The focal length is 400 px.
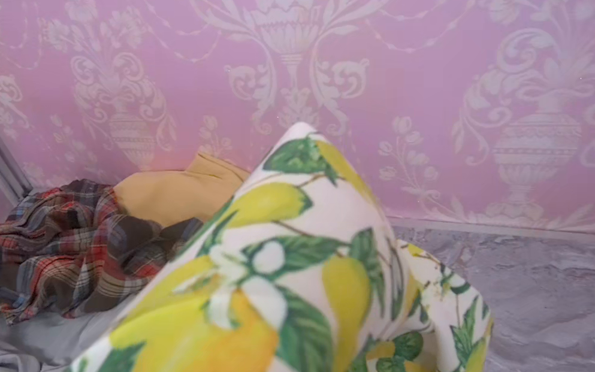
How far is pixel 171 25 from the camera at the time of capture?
0.50 m

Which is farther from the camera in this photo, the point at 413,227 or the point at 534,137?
the point at 413,227

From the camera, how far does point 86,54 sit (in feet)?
1.81

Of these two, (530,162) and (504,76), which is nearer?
(504,76)

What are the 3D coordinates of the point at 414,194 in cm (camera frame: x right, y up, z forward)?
(15.7, -1.3, 59.5)

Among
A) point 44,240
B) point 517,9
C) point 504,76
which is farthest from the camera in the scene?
point 44,240

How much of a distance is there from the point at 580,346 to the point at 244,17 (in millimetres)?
487

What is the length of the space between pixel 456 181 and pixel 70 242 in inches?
20.60

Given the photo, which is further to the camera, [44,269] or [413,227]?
[413,227]

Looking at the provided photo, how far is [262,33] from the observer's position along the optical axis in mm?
487

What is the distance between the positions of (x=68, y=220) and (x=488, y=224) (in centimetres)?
58.6

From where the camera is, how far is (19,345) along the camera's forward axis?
17.76 inches

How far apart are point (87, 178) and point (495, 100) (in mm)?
664

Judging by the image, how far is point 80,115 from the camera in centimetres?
62.8

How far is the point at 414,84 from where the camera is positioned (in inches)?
19.48

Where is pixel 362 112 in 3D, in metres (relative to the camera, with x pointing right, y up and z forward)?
(0.076, 0.084, 0.529)

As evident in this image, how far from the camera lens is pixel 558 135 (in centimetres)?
50.3

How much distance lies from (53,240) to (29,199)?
0.452 ft

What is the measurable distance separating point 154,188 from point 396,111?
14.15 inches

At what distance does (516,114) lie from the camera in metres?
0.50

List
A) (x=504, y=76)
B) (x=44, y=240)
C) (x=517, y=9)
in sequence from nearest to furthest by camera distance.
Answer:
(x=517, y=9)
(x=504, y=76)
(x=44, y=240)

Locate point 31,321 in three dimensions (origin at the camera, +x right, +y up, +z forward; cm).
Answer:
(-35.3, -16.8, 47.9)

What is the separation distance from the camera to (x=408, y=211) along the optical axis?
61.5cm
